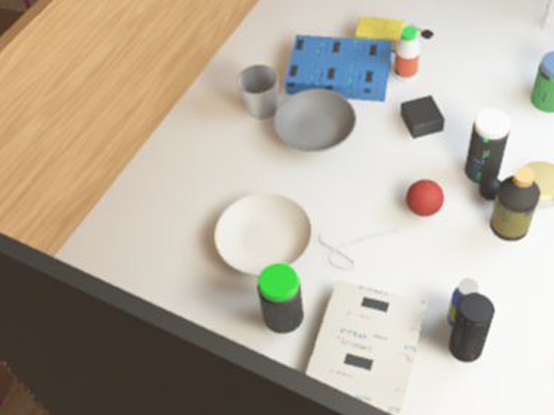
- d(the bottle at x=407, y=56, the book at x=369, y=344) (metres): 0.59
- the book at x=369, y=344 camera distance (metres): 1.18
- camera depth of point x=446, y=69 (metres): 1.55
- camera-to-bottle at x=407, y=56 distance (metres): 1.48
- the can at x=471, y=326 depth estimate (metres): 1.09
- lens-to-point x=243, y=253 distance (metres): 1.33
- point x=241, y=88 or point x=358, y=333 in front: point x=358, y=333
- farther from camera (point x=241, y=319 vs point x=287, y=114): point x=287, y=114
